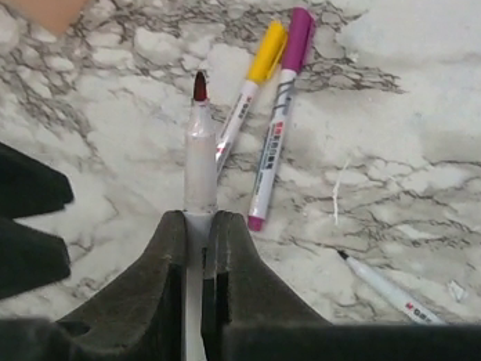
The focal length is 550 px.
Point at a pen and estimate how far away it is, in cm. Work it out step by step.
Pixel: (302, 28)
Edges: (256, 229), (305, 11)
Size in the image = sqrt((305 - 256)**2 + (229 - 11)**2) = 223 px
True size ~ 13.9 cm
Depth = focal length * true size / size in the image = 550 * 13.9 / 223 = 34.3 cm
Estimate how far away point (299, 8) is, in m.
0.342
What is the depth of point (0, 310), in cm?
36.0
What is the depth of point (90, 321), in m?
0.075
